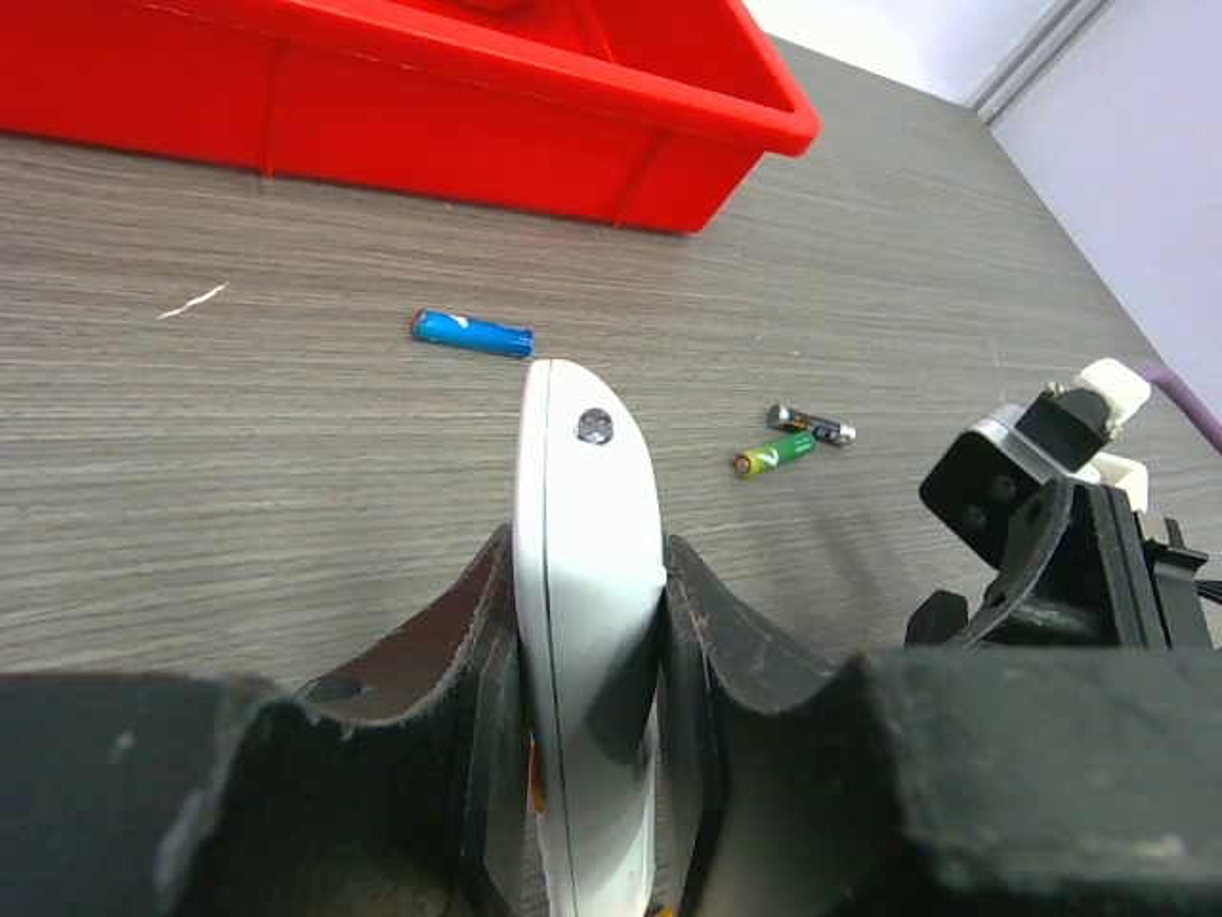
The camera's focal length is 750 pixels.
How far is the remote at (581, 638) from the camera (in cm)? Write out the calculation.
True span ≈ 1.9 cm
Edges: (520, 638), (655, 638)
Span in the image = 655 - 520 = 135 px
Distance = focal length · true span / span in the image = 750 · 1.9 / 135 = 10.6 cm
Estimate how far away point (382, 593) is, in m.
0.208
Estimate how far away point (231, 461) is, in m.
0.209
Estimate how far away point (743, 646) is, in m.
0.089
